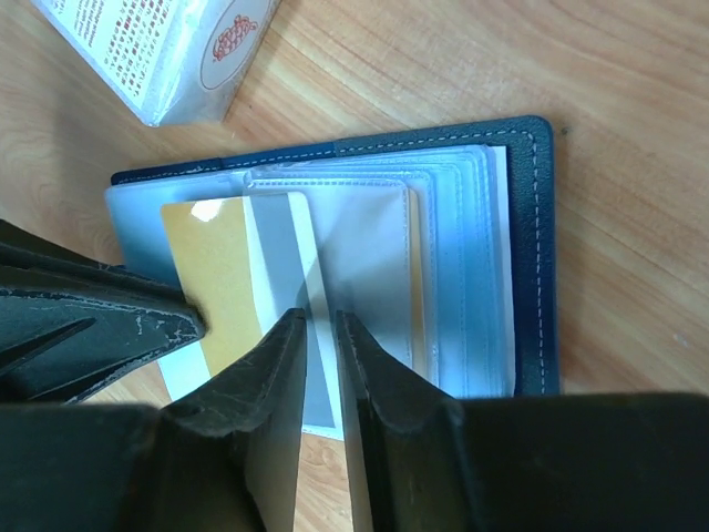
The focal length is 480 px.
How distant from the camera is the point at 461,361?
136mm

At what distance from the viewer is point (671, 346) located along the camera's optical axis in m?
0.119

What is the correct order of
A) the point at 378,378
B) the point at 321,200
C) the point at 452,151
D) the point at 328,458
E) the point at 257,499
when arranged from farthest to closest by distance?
the point at 328,458 > the point at 321,200 > the point at 452,151 > the point at 378,378 > the point at 257,499

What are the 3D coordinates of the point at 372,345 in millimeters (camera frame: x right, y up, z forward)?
(4, -18, 109)

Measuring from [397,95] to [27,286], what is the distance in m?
0.123

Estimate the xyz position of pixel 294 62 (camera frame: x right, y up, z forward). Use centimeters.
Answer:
(-1.8, 6.0, 13.9)

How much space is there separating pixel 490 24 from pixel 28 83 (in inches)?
7.81

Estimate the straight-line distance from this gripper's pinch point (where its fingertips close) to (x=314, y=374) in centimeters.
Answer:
2.3

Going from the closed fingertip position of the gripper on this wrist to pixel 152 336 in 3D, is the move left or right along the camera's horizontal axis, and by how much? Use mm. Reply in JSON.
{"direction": "left", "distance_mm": 55}

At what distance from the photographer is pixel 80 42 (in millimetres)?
137

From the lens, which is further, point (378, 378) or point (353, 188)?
point (353, 188)

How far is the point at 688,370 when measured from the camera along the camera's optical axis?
0.119m

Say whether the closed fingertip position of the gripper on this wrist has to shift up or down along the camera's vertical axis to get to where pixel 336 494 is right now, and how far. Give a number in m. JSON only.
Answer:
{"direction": "down", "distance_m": 0.077}

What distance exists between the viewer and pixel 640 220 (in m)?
0.113

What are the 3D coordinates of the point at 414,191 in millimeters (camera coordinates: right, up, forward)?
(16, 20, 127)

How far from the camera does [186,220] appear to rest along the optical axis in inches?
6.23

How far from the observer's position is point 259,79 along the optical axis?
5.77 inches

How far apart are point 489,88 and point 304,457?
0.155 metres

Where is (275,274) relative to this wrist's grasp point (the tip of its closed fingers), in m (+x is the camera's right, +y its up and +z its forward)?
(-0.011, 0.014, 0.005)

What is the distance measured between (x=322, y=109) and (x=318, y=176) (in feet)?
0.066

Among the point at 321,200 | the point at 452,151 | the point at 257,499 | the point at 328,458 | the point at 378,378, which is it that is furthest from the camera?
the point at 328,458

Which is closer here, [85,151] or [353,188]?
[353,188]

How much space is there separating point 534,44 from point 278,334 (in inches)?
3.56

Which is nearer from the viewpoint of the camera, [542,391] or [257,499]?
[257,499]

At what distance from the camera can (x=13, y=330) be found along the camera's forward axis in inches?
5.76

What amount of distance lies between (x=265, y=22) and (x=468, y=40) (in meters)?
0.058

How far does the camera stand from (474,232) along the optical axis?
123 millimetres
